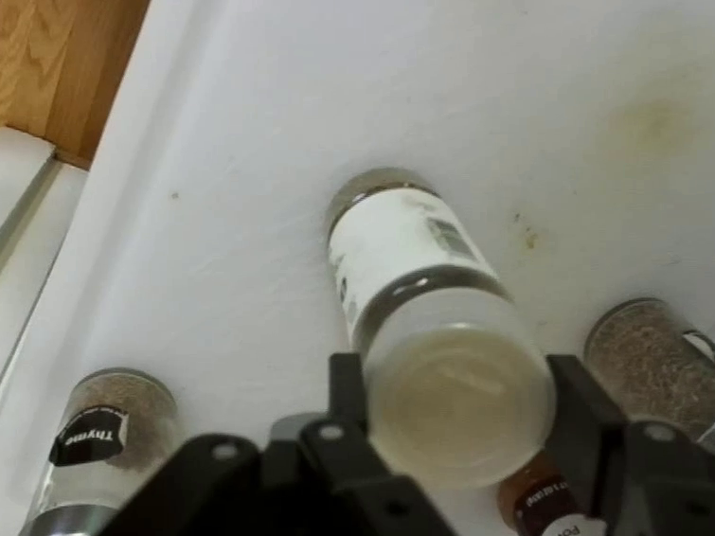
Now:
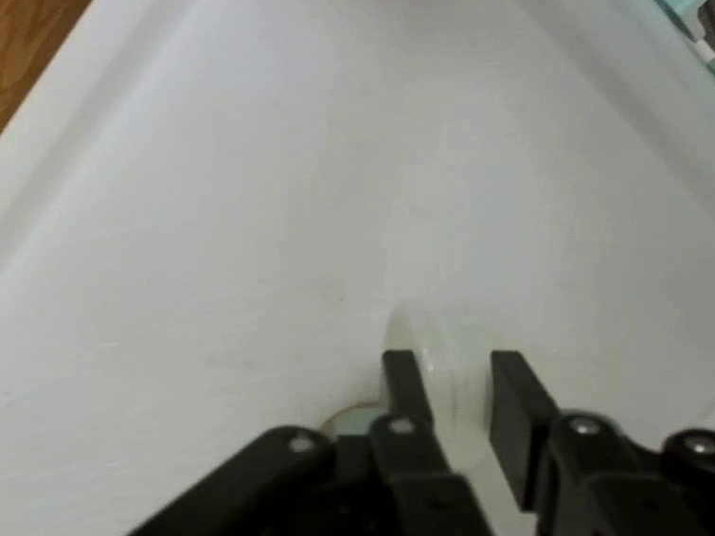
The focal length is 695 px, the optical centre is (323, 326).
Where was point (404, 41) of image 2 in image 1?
out of view
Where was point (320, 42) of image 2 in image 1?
out of view
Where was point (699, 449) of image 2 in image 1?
on the gripper
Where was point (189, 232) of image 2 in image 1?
out of view
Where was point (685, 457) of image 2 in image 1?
on the gripper
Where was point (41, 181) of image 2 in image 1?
out of view
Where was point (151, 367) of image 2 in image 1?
[352, 114]
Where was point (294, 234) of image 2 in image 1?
out of view
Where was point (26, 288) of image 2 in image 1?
[234, 53]
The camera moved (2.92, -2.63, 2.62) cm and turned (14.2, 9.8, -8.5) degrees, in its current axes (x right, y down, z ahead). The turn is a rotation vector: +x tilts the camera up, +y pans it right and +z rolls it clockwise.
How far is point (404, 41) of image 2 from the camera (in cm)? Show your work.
In image 1: out of view, so can't triangulate
Depth by eye ≈ 20.7 cm
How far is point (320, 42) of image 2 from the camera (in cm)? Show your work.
In image 1: out of view, so can't triangulate
Depth by eye ≈ 20.2 cm
